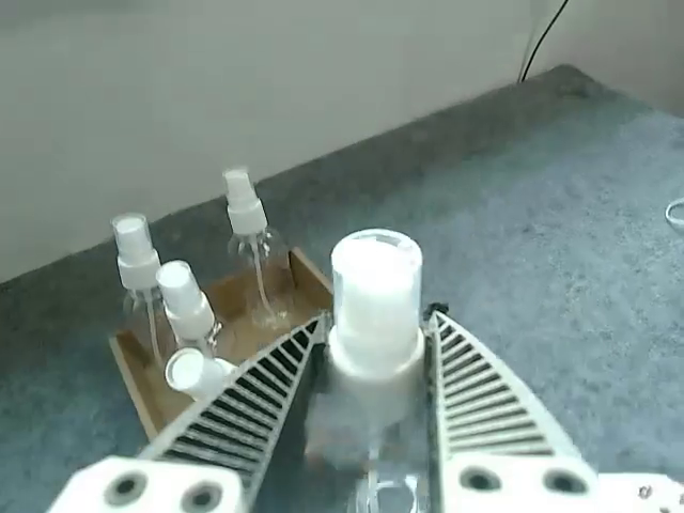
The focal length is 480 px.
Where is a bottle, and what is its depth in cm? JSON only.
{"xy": [258, 251], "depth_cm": 32.5}
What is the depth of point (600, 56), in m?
0.74
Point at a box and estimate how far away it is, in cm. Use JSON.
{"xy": [129, 353], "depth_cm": 35.1}
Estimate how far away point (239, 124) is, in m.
0.47
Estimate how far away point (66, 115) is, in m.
0.39
